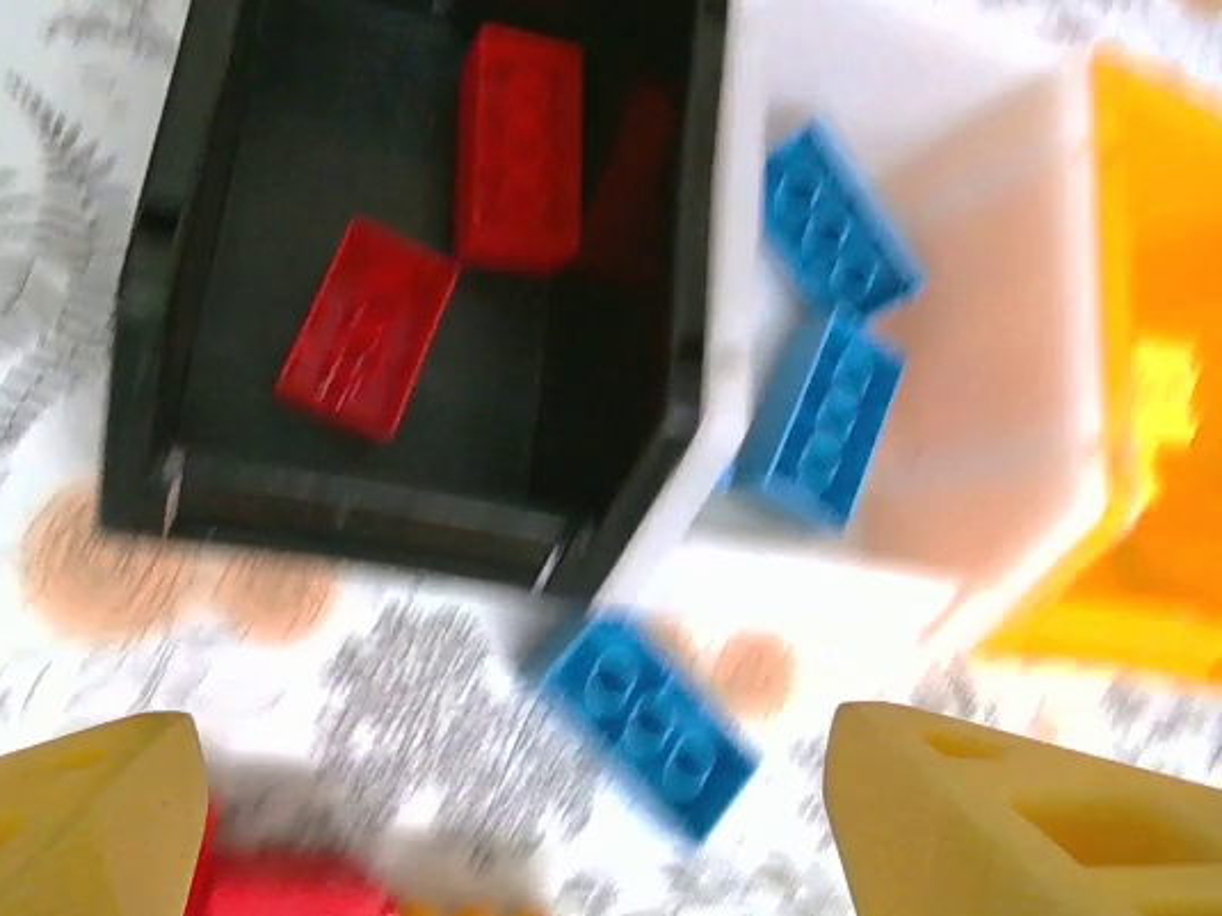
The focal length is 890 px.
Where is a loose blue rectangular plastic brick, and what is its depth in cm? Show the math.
Pixel: (647, 720)
Opposite edges: (573, 637), (729, 804)
Apparent span = sqrt((729 - 573)^2 + (804 - 637)^2) = 229 px
Real span ≈ 6.4 cm
Distance = focal length * real span / apparent span = 890 * 6.4 / 229 = 24.9 cm
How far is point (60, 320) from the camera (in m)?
0.228
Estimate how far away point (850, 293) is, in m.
0.286
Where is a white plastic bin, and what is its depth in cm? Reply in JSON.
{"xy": [997, 170], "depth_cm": 26.8}
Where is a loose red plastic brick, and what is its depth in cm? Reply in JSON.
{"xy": [286, 912], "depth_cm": 19.1}
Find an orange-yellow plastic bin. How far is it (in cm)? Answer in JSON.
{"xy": [1131, 556], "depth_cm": 31.8}
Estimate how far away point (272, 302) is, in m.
0.244
